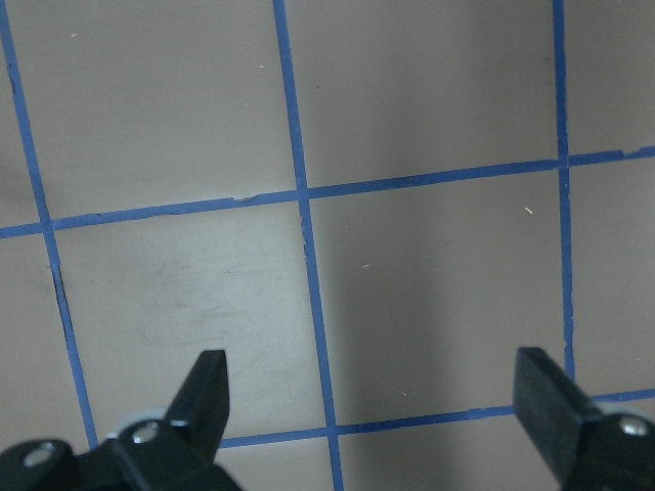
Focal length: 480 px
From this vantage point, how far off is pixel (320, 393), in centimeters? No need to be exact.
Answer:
47 centimeters
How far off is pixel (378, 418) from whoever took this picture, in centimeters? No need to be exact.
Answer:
48 centimeters
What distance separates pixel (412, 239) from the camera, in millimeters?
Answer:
447 millimeters
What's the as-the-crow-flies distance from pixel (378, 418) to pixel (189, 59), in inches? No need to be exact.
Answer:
15 inches
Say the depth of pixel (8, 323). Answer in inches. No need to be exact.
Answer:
18 inches
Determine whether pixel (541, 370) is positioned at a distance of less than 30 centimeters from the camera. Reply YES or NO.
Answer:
YES
